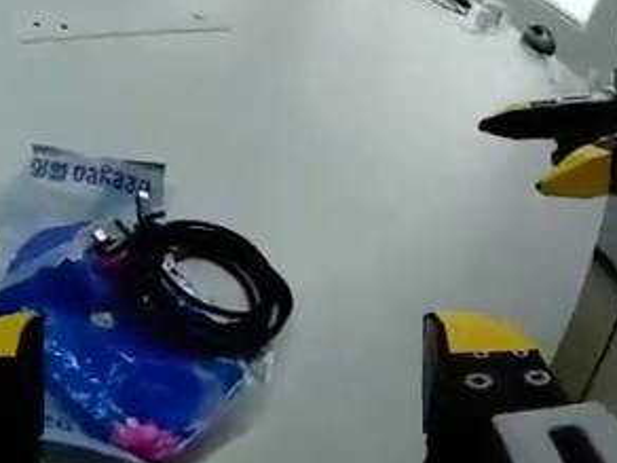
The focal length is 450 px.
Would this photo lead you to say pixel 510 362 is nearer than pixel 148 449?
Yes

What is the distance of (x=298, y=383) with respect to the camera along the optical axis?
0.276 meters

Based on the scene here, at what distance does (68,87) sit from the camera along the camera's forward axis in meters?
0.359

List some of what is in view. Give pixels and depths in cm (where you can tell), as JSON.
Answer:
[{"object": "blue printed packet", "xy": [83, 320], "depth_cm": 22.0}, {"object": "white round table", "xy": [326, 130], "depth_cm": 48.2}, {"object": "coiled black cable", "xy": [203, 273]}]

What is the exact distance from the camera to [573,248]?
532 mm

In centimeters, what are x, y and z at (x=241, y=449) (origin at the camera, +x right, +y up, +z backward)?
(-3.2, -12.6, -23.4)

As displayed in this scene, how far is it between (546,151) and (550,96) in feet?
1.403

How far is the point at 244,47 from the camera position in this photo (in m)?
0.540

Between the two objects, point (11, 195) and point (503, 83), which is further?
point (503, 83)

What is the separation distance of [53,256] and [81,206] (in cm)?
6.7

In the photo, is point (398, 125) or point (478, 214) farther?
point (398, 125)

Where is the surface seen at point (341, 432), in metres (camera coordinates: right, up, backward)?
(0.025, -0.128, -0.265)

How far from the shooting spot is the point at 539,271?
464 millimetres

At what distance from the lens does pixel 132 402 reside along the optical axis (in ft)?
0.679

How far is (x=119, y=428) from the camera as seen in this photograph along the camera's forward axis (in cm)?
19.6

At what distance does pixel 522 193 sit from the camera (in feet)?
1.881

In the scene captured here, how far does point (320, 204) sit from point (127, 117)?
189 mm

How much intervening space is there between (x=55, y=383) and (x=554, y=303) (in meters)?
0.459
